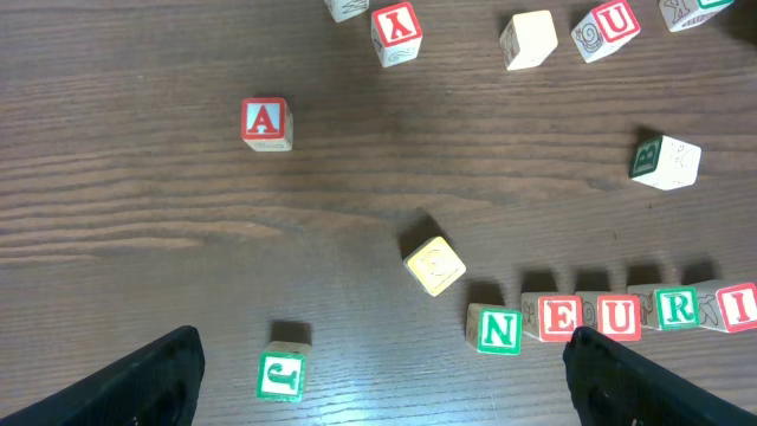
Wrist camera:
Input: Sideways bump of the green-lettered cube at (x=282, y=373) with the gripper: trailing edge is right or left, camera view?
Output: right
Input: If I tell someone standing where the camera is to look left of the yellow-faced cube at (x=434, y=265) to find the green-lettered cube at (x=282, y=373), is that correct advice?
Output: yes
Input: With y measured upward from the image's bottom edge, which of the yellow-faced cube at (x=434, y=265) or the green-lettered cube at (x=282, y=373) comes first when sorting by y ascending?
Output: the green-lettered cube
